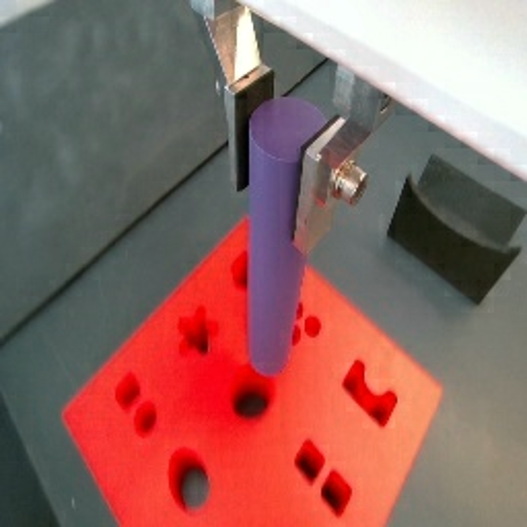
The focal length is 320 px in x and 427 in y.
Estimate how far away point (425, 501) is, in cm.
28.0
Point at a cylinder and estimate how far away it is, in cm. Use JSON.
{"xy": [278, 130], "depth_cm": 13.2}
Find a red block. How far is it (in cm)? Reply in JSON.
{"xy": [336, 437], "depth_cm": 25.6}
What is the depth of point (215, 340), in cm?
29.5
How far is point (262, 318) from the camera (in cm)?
20.0
